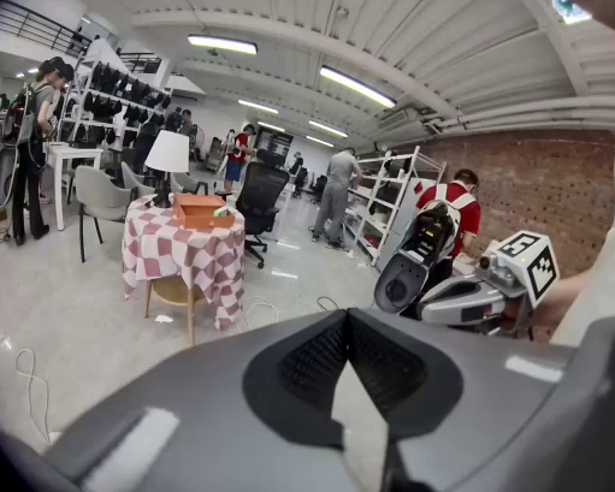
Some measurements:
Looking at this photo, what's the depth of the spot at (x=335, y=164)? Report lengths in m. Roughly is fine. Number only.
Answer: 2.63
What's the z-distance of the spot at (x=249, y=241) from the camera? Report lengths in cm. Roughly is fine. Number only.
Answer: 207
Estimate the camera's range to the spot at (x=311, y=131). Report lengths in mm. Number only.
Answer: 4491
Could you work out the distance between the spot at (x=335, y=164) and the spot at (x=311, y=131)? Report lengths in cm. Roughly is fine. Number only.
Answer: 268
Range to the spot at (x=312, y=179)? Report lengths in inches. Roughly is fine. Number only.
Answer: 191
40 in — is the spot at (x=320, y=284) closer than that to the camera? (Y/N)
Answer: N
